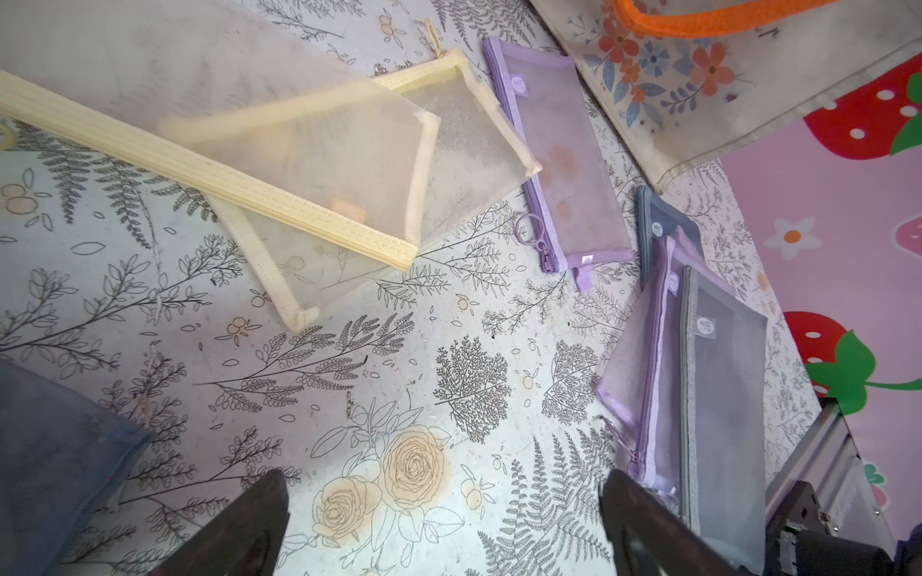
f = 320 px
1. The bag @ <309, 272> — how much sideways and how much up or down to line up? Use mm. Leave out the unit. Count right and up as positive.
-79, 18
2. the depth at the bag @ <309, 272>? Use mm. Leave out the unit.
181
3. Tell the distance of the fingers tips to the purple pouch @ <581, 231>. Use mm. Leave out the unit.
254
